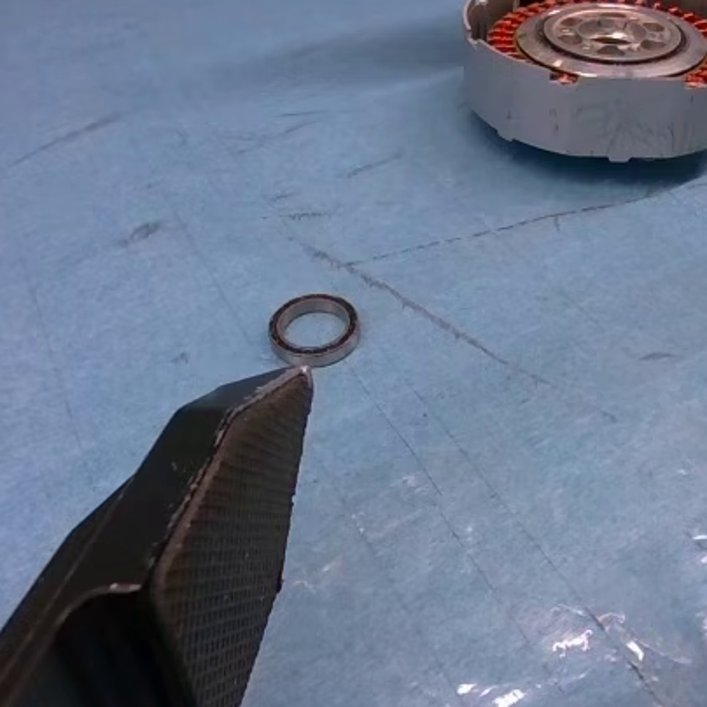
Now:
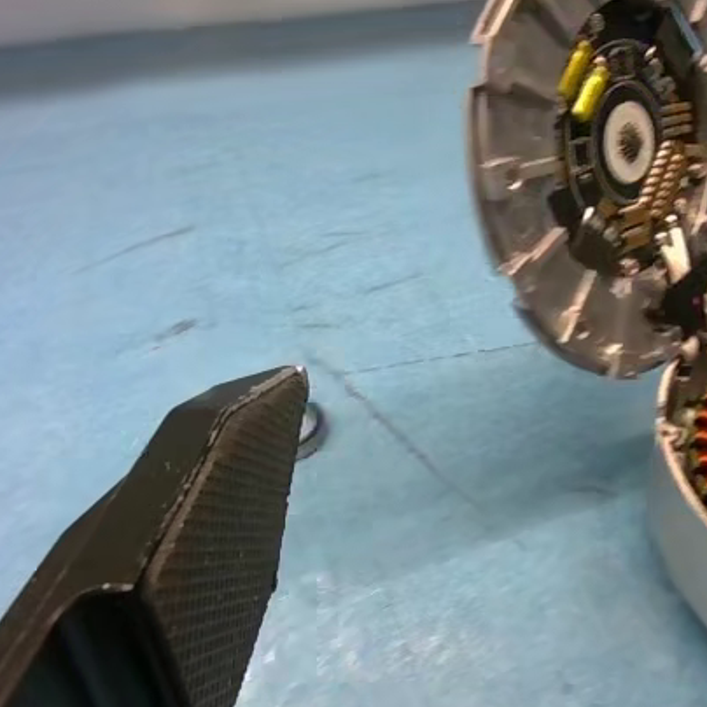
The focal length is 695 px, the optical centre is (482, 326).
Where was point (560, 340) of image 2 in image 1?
moved
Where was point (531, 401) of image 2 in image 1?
[569, 273]
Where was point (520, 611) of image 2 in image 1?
[629, 480]
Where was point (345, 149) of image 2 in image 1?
[268, 21]
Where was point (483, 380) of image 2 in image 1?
[512, 257]
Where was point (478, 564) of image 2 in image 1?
[572, 441]
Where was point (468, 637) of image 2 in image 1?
[586, 514]
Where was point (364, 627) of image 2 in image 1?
[476, 520]
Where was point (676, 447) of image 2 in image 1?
moved
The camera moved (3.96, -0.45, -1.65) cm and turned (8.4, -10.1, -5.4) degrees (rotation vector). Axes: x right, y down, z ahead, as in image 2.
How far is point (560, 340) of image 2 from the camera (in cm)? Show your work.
In image 1: it moved, so can't triangulate
Depth ≈ 12.4 cm
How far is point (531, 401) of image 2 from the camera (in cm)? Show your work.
In image 1: (569, 273)
Lens distortion: small
Without the rotation = (569, 273) rotated by (-8.4, 10.1, 5.4) degrees = (698, 390)
Shift in x = 698 - 531 = 167 px
Pixels from centre = 698 - 482 = 216 px
Depth = (focal length * move right - pixels from centre * move ahead) / shift = (695 * 3.96 - 216 * (-1.65)) / 167 = (2752.2 - (-356.4)) / 167 = 3108.6 / 167 = 18.6 cm
